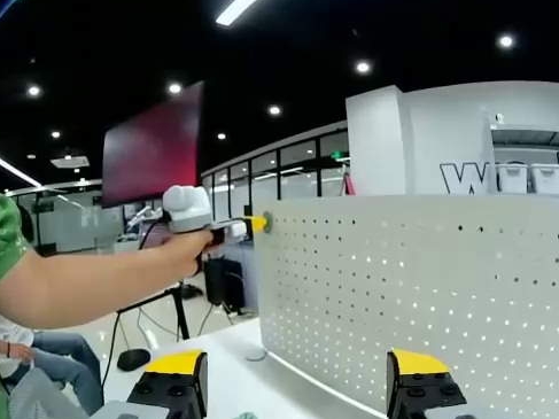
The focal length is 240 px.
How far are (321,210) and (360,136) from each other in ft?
8.612

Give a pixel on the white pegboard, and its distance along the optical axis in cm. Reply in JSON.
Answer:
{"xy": [465, 302], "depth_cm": 20.5}

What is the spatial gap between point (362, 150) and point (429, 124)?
0.891 meters

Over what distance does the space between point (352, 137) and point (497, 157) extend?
1721 millimetres

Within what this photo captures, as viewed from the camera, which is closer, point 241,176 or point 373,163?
point 373,163

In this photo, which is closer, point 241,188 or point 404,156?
point 404,156

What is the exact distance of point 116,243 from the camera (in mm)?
3430

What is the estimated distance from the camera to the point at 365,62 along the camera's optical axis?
205.7 centimetres

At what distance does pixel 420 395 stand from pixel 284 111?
436.0cm

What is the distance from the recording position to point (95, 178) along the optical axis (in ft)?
14.622

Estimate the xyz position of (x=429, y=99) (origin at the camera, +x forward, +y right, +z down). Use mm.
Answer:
(2229, 1699, -1362)

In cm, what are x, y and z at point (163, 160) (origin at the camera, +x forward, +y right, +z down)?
(70.7, -37.1, -16.7)

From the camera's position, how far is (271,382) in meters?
0.410

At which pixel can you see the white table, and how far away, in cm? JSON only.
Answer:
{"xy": [270, 417], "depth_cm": 30.7}

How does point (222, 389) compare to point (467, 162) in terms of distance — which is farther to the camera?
point (467, 162)

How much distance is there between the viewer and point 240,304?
8.596ft

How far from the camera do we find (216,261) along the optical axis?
2700 mm

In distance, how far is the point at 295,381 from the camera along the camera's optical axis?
0.409m

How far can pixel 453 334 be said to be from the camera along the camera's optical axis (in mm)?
210
